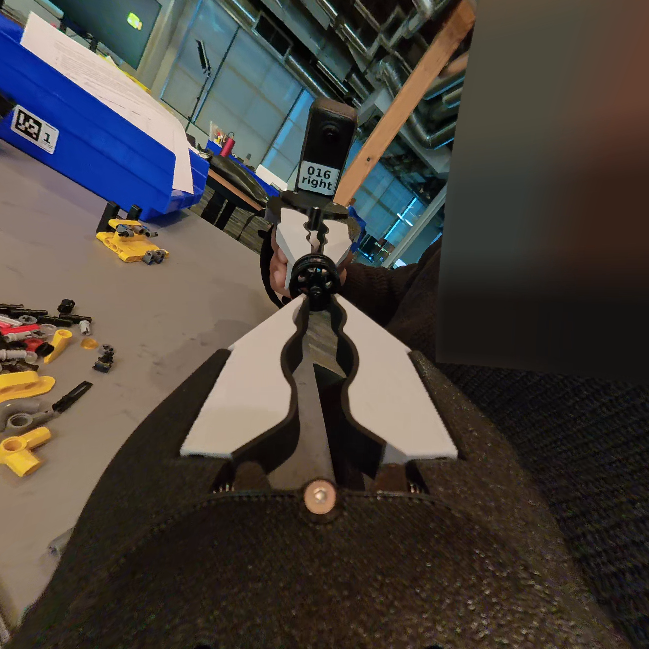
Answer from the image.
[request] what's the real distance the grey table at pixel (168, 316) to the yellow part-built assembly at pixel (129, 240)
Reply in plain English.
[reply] Roughly 4.7 in in a straight line.
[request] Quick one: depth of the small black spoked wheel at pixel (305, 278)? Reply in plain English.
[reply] 6.4 in from the camera.
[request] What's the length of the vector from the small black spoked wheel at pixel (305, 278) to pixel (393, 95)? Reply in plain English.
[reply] Roughly 175.0 in in a straight line.
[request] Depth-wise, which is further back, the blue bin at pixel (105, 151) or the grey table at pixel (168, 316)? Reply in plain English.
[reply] The blue bin, I'd say.
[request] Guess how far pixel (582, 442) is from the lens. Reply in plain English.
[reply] I'd say 5.4 in.
